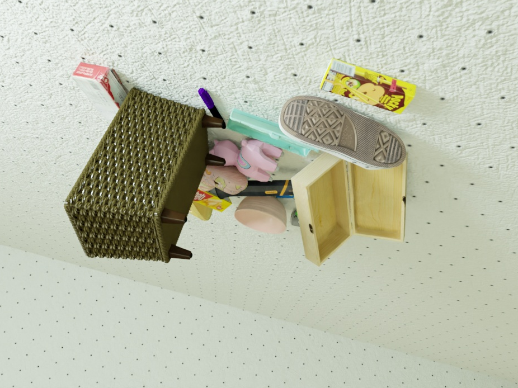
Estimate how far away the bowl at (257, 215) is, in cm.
141.1
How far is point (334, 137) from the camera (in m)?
0.932
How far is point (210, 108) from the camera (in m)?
1.047
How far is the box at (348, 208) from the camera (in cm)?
112.6
